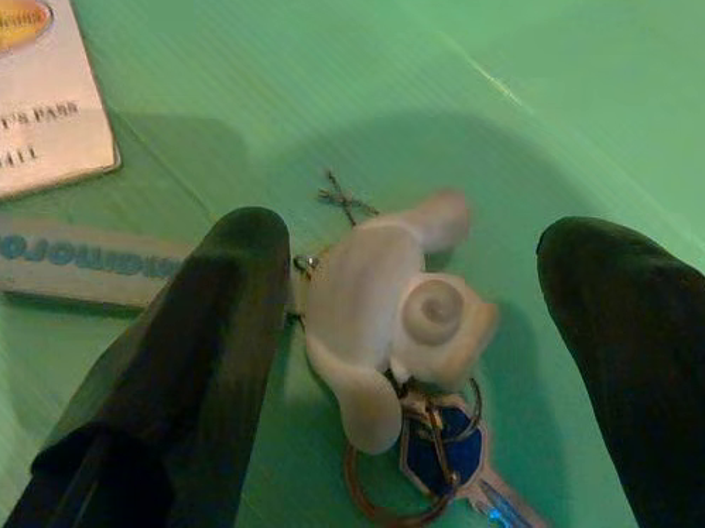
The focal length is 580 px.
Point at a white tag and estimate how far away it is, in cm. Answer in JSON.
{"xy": [17, 254], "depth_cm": 11.2}
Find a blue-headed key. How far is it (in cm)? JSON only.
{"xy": [492, 497], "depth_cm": 11.9}
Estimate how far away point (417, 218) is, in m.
0.127
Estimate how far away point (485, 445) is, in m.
0.122
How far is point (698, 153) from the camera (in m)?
0.173
